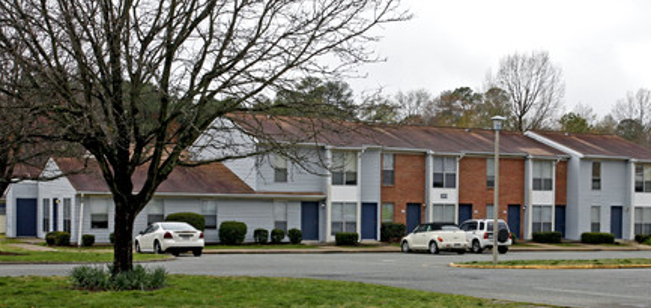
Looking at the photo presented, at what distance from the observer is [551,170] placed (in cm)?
6053

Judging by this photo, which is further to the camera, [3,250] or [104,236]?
[104,236]

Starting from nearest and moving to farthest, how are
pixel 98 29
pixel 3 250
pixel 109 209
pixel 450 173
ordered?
pixel 98 29 → pixel 3 250 → pixel 109 209 → pixel 450 173

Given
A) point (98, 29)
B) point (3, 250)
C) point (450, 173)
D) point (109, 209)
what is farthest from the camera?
point (450, 173)

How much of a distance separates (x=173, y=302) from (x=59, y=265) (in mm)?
13140

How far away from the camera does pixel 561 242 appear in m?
58.4

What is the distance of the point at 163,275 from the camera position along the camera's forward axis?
19737 millimetres

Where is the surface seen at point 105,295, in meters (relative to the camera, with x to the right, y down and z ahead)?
(-3.86, 2.49, 17.91)

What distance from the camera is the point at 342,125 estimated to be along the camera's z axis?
19816 mm

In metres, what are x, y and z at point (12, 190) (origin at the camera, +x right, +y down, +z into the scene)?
(-16.57, 1.91, 54.18)

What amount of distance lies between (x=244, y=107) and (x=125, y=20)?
2901 mm

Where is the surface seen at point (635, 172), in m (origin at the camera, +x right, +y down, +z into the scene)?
(19.50, 1.14, 62.62)

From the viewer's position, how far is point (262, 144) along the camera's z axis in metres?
20.0

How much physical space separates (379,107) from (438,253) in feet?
84.7

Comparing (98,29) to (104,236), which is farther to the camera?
(104,236)

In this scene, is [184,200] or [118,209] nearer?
[118,209]

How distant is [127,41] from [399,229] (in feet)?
121

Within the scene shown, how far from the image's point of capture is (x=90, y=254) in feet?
112

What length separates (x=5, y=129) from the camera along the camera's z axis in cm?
1795

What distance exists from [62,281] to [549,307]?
9855mm

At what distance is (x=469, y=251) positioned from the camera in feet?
151

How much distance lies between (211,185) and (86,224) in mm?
6478

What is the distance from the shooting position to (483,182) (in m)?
58.1
